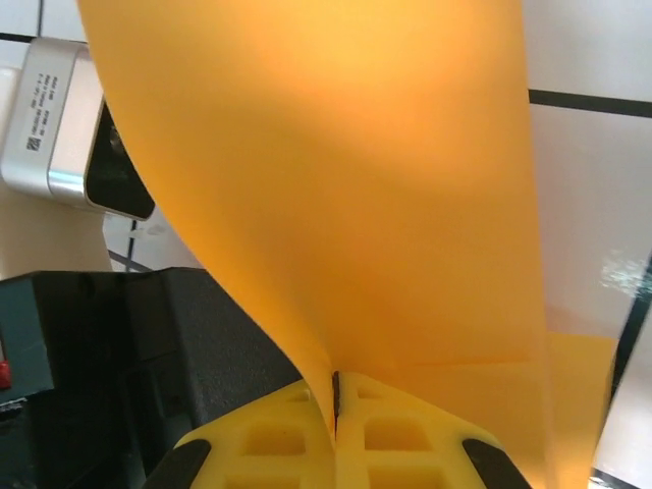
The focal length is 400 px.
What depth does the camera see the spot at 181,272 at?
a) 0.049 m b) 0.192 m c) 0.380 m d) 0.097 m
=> d) 0.097 m
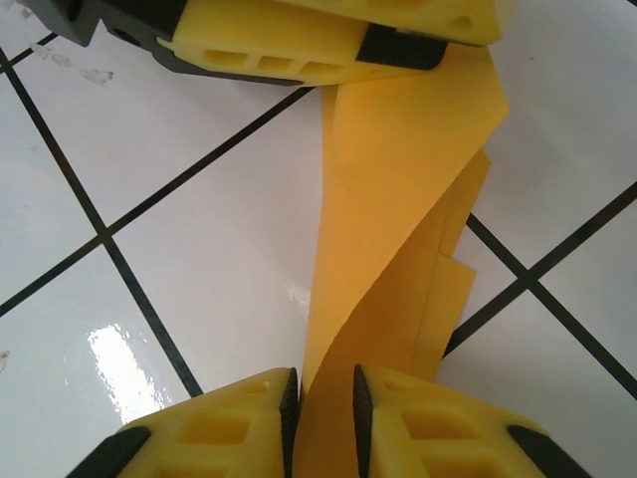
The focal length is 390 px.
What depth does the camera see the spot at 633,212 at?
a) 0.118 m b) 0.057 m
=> a) 0.118 m
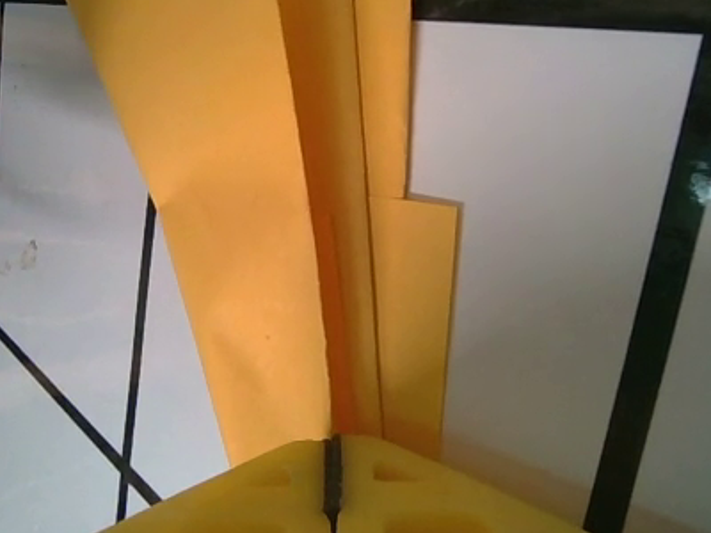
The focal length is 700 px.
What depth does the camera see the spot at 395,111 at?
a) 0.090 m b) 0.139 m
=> a) 0.090 m
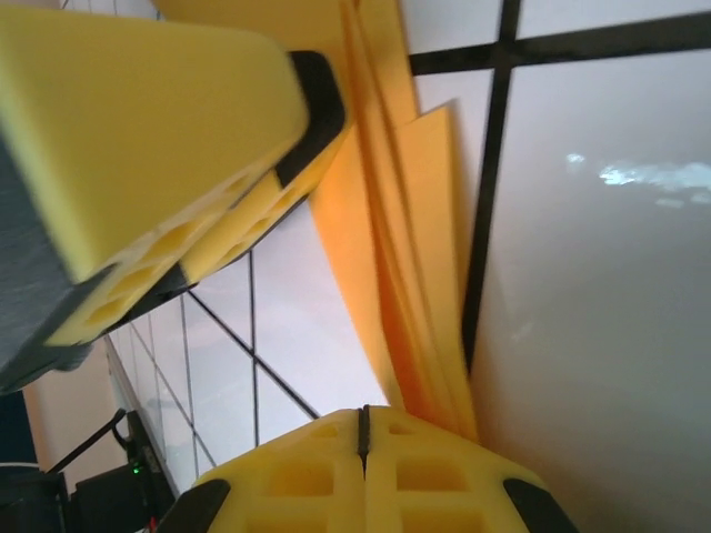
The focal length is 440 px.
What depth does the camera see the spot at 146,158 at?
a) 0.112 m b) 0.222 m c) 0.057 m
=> c) 0.057 m
